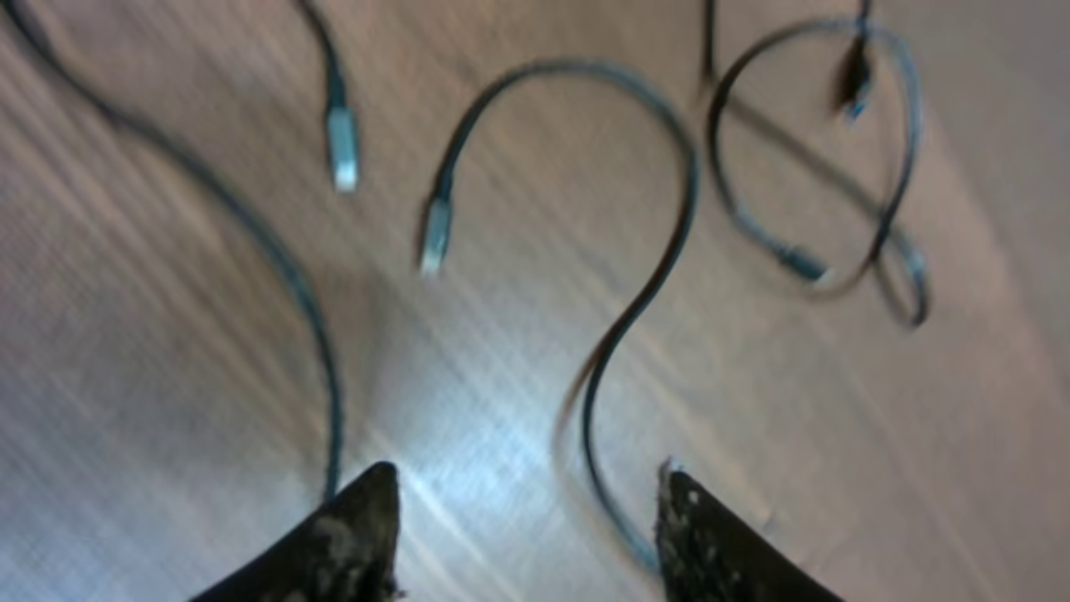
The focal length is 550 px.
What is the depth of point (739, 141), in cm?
28.8
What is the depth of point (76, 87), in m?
0.186
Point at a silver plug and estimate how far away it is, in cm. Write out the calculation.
Pixel: (340, 116)
Opposite edges: (339, 107), (346, 190)
Size in the image = √((346 - 339)² + (190 - 107)²) = 83 px
Physical size ≈ 3.3 cm
Distance from the camera = focal length × physical size / size in the image = 550 × 3.3 / 83 = 21.9 cm
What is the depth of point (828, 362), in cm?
30.4
